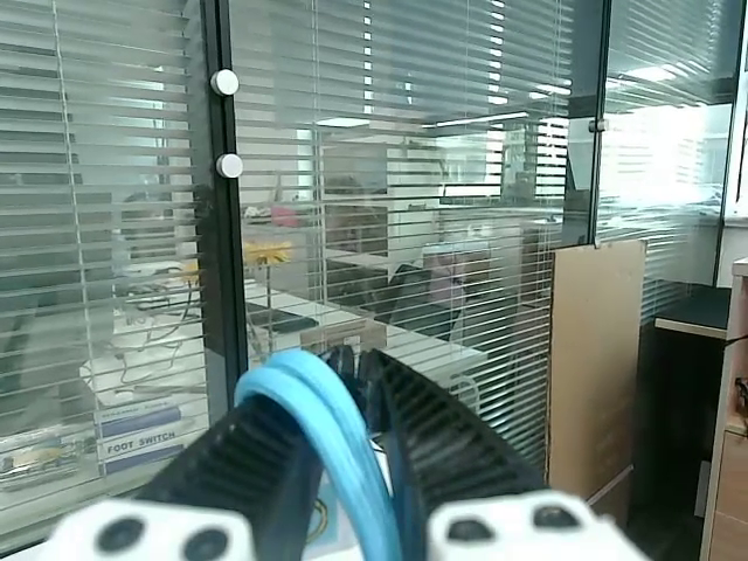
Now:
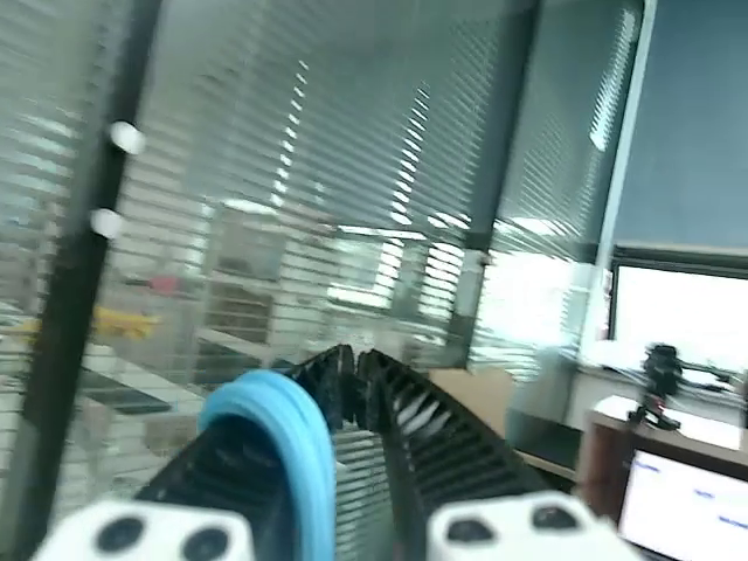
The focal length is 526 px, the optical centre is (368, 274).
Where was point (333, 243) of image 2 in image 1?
[434, 141]
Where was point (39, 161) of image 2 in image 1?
[152, 122]
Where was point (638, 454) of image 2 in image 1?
out of view
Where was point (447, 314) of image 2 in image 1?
[565, 192]
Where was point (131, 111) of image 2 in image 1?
[220, 54]
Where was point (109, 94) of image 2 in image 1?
[199, 42]
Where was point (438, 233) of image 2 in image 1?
[539, 105]
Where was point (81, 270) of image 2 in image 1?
[215, 212]
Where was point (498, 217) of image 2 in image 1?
[609, 75]
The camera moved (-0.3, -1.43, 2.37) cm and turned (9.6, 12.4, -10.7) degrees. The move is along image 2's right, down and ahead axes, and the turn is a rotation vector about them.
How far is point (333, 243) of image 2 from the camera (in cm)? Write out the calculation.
Match in image 1: (434, 141)
Lens distortion: small
With the camera's turn undone = (434, 141) rotated by (-9.6, -12.4, 10.7) degrees = (335, 236)
Disparity in y = 236 − 243 = -7 px, too small to triangulate
Depth ≈ 87.1 cm
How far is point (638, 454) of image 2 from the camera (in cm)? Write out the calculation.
Match in image 1: out of view, so can't triangulate
Depth ≈ 110.3 cm
